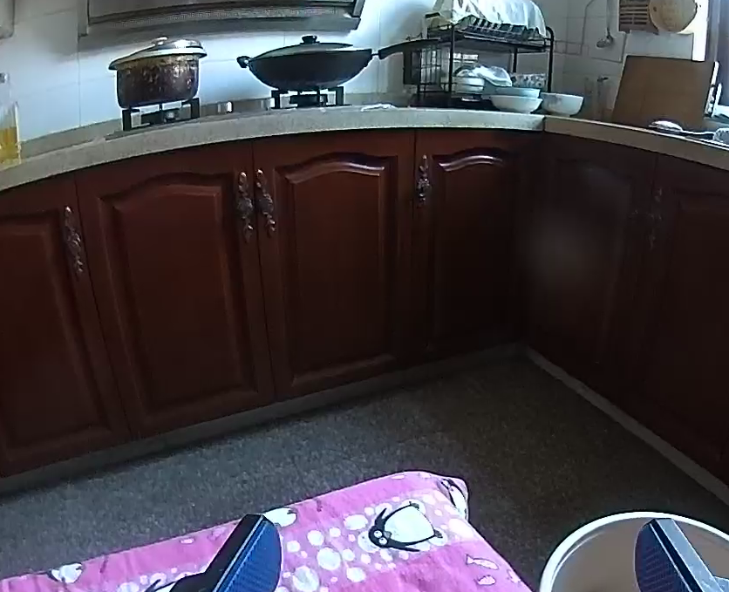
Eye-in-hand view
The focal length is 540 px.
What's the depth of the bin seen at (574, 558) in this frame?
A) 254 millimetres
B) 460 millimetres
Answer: B
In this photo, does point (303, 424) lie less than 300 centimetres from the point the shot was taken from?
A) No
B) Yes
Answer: B
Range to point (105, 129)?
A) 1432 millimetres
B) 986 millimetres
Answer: A
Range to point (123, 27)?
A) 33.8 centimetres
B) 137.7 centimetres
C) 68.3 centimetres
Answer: B
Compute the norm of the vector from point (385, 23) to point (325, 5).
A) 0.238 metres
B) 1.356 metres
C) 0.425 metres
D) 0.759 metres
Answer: A
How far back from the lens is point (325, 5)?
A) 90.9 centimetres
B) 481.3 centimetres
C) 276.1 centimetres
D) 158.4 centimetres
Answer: D
